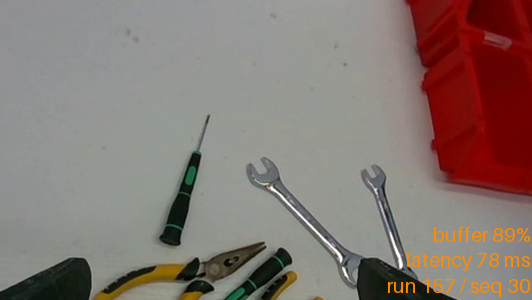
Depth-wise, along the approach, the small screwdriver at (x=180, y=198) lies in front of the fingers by 19.4 centimeters.
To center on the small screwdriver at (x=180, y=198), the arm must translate left.
